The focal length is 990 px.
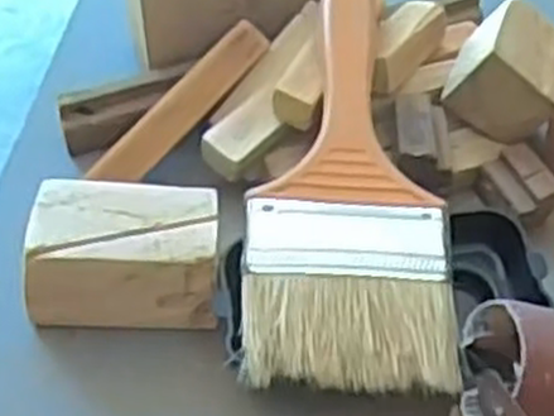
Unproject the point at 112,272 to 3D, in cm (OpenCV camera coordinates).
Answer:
(-5.4, 2.1, 33.3)

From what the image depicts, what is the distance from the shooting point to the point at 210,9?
0.399 metres

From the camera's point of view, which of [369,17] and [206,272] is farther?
[369,17]

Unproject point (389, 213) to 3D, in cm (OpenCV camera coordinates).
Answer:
(3.8, 0.2, 33.5)

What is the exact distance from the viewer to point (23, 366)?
342mm

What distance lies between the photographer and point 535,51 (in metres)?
0.374

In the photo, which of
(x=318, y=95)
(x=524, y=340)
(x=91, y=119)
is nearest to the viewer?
(x=524, y=340)

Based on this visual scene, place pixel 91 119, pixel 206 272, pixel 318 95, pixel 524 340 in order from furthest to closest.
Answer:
1. pixel 91 119
2. pixel 318 95
3. pixel 206 272
4. pixel 524 340

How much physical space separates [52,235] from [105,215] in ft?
0.061

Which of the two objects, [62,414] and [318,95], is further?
[318,95]

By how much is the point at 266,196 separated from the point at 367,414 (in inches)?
3.23

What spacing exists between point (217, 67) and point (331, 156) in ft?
0.241

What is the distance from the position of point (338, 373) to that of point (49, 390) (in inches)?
4.02

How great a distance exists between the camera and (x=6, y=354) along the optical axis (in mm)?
343

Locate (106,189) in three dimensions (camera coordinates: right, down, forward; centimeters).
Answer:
(-5.8, -0.6, 34.5)

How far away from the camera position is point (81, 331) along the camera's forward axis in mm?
353

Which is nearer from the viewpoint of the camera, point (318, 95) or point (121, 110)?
point (318, 95)

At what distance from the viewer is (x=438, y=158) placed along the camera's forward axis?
14.73 inches

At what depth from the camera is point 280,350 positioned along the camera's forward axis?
0.308 metres

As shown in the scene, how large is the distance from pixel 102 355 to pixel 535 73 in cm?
18.9

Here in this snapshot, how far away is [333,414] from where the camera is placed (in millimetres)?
340

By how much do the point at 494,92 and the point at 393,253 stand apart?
9.2cm

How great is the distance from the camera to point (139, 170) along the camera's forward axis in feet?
1.254
